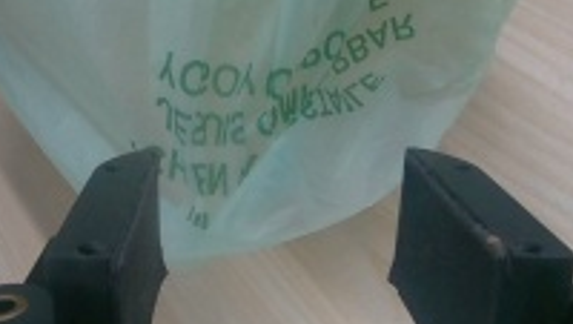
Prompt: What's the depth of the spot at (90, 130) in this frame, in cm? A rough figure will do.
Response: About 17cm.

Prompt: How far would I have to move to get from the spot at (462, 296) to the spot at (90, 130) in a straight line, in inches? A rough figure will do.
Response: approx 4in

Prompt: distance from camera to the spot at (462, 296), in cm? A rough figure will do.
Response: Looks like 9cm.

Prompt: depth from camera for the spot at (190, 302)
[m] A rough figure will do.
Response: It's roughly 0.23m from the lens.

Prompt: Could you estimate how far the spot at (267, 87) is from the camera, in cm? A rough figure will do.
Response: Looks like 16cm.

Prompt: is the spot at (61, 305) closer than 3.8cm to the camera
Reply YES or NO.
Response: NO

